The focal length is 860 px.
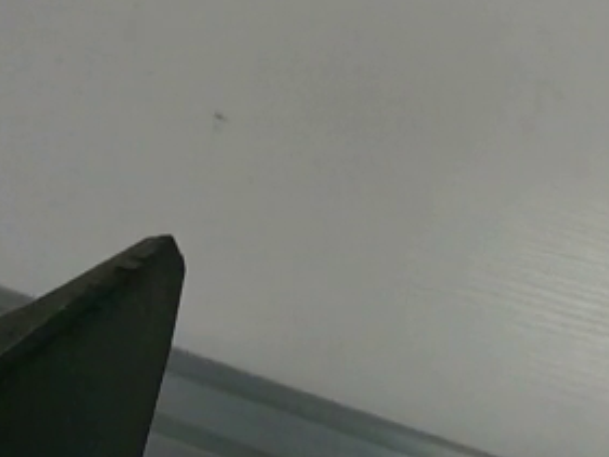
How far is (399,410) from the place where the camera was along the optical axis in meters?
0.41

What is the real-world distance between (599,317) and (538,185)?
0.227 ft

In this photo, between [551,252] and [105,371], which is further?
[551,252]

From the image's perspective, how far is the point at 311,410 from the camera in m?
0.42

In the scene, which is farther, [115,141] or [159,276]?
[115,141]

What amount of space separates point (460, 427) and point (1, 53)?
314mm

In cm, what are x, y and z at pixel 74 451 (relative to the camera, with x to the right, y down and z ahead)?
(-2.8, 2.8, 11.8)

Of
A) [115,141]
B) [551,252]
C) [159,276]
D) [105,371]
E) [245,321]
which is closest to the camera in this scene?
[105,371]

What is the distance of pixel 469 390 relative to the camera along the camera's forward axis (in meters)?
0.40

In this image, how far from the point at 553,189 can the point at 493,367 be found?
0.09 meters

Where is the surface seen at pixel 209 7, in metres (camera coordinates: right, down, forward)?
(-0.051, -0.119, 0.463)

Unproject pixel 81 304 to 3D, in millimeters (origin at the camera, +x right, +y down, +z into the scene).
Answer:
(-29, 10, 120)

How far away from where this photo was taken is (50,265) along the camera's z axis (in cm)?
46.0

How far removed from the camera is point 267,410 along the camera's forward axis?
0.42 metres

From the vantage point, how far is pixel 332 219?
429 mm

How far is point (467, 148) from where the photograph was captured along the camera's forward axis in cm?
41.9

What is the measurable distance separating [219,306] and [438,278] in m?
0.11

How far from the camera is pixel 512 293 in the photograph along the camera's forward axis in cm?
40.3

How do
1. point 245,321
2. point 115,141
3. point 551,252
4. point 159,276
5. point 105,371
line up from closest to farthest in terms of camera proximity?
1. point 105,371
2. point 159,276
3. point 551,252
4. point 245,321
5. point 115,141

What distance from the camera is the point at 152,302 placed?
14.4cm

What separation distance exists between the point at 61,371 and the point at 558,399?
1.050ft

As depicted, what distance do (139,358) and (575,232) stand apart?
0.995 feet
